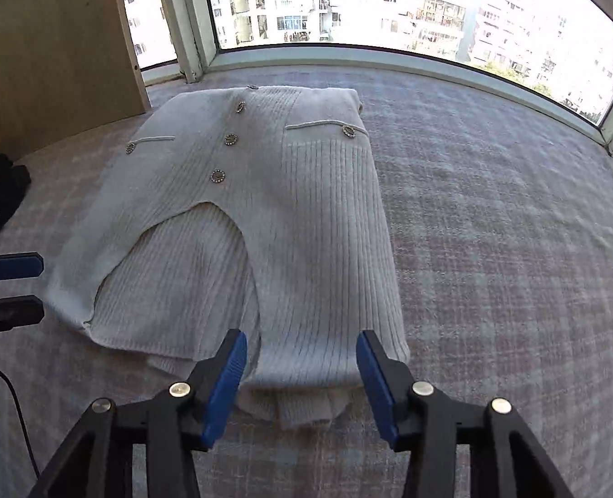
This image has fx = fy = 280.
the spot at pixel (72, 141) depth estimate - 33.9 centimetres
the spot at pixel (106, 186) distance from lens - 21.2 centimetres
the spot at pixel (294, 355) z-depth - 14.1 centimetres
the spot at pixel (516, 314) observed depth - 17.9 centimetres
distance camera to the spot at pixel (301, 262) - 16.7 centimetres
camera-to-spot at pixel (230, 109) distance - 24.7 centimetres
